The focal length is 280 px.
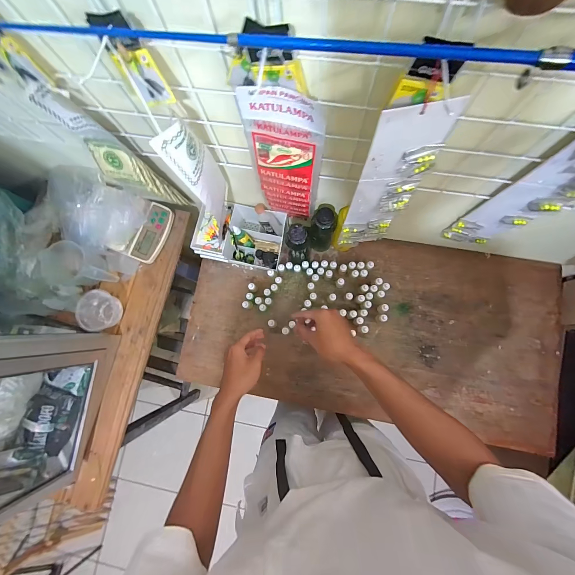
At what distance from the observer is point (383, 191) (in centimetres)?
45.9

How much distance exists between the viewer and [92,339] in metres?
0.659

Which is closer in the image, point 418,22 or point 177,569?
point 418,22

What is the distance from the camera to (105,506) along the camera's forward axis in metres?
1.402

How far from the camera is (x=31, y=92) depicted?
0.400 metres

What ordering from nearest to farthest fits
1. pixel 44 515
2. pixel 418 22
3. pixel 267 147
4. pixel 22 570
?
pixel 418 22 < pixel 267 147 < pixel 22 570 < pixel 44 515

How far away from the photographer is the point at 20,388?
600 millimetres

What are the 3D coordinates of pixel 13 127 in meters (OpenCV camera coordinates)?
(-0.527, -0.309, 0.532)

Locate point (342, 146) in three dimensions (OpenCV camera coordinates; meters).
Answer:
(0.089, -0.229, 0.447)

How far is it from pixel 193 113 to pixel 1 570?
6.294 ft

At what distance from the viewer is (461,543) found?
27.8 cm

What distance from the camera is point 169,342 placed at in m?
1.131

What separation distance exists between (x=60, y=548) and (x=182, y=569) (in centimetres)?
164.3

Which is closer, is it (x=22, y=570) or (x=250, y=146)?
(x=250, y=146)

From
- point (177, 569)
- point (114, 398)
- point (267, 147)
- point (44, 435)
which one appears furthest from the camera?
point (114, 398)

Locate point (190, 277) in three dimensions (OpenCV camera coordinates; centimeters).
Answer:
(-31.1, -3.3, 88.7)

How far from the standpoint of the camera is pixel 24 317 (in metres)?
0.672

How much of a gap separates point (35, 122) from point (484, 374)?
1124 millimetres

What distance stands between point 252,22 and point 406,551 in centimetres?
55.4

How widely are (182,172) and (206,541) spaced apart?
555 mm

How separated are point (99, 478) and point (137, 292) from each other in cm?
45.7

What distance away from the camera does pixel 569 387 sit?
28.33 inches

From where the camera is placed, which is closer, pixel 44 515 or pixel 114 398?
pixel 114 398
